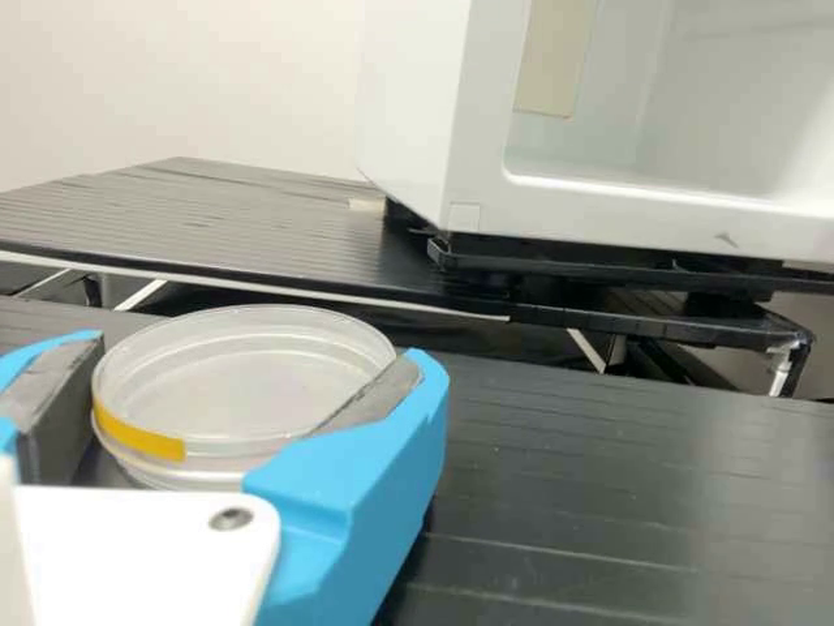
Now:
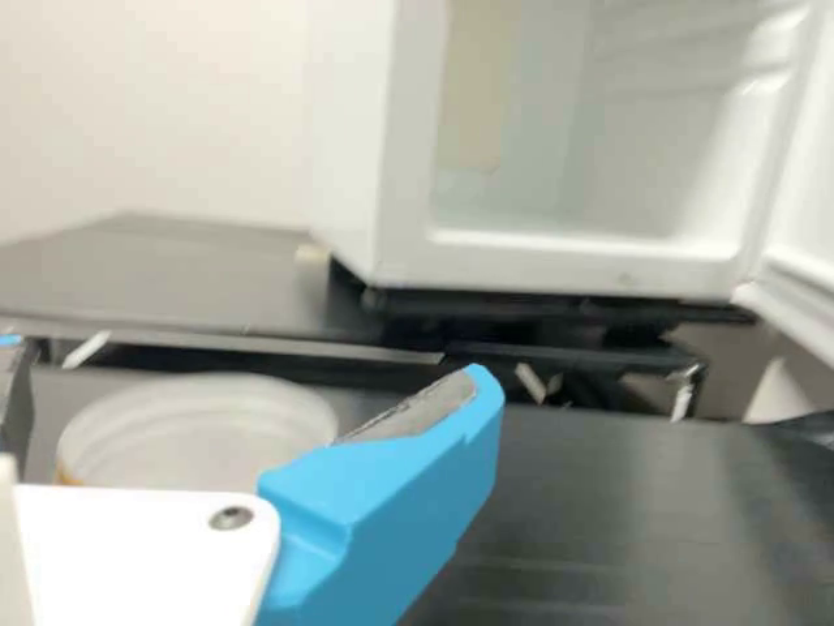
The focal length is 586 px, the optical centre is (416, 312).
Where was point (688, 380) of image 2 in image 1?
[787, 355]
